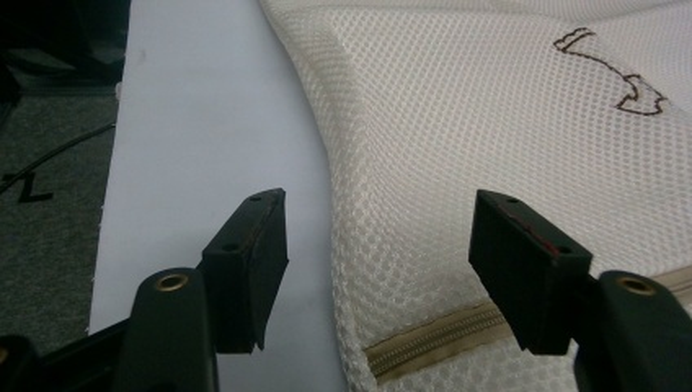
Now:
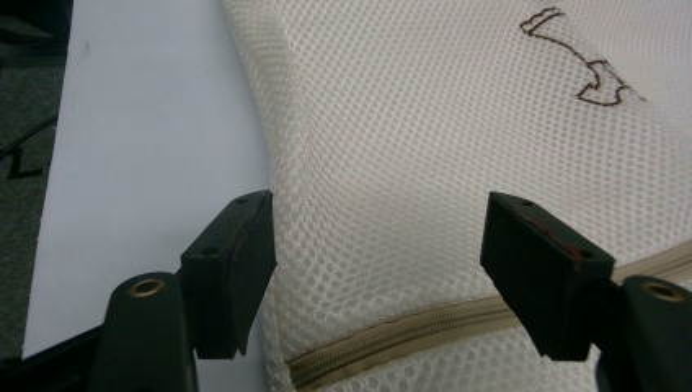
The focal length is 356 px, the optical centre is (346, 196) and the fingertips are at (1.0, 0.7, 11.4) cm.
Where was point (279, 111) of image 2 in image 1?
[341, 115]
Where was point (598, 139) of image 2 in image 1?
[643, 146]
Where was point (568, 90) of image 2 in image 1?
[607, 101]
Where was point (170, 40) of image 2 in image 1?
[223, 50]
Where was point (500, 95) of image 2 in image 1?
[540, 105]
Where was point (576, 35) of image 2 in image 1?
[610, 52]
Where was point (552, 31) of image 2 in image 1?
[586, 49]
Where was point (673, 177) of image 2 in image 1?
out of view
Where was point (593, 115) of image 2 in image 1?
[635, 123]
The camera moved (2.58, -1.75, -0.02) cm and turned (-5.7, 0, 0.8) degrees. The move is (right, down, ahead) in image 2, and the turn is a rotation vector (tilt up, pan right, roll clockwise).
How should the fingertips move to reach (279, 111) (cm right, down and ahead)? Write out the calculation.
Same point in image 1: (341, 115)
Lens distortion: small
With the camera's turn undone = (341, 115) rotated by (5.7, 0, -0.8) degrees = (339, 77)
Shift in x = 339 − 279 = 60 px
Pixels from centre = 339 − 346 = -7 px
Depth = (focal length × move right − pixels from centre × move ahead) / shift = (356 × 2.58 − (-7) × (-0.02)) / 60 = (918.48 − 0.14) / 60 = 918.34 / 60 = 15.3 cm
Right of the camera = (x − centre x) × depth / focal length = (279 − 346) × 15.3 / 356 = -2.9 cm
Down from the camera = (y − centre y) × depth / focal length = (111 − 196) × 15.3 / 356 = -3.7 cm
Offset = (right, down, depth) − fingertips = (-2.9, -3.7, 15.3) − (1.0, 0.7, 11.4) = (-3.9, -4.4, 3.9) cm
Would the fingertips close on that exact spot? no
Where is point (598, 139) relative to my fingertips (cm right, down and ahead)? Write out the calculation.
Same point in image 1: (643, 146)
Lens distortion: small
With the camera's turn undone = (643, 146) rotated by (5.7, 0, -0.8) degrees = (648, 105)
Shift in x = 648 − 598 = 50 px
Pixels from centre = 648 − 346 = 302 px
Depth = (focal length × move right − pixels from centre × move ahead) / shift = (356 × 2.58 − 302 × (-0.02)) / 50 = (918.48 − (-6.04)) / 50 = 924.52 / 50 = 18.5 cm
Right of the camera ≈ 13.3 cm
Down from the camera ≈ -3.0 cm
Offset = (right, down, depth) − fingertips = (13.3, -3.0, 18.5) − (1.0, 0.7, 11.4) = (12.3, -3.7, 7.1) cm
Would the fingertips close on that exact spot? no
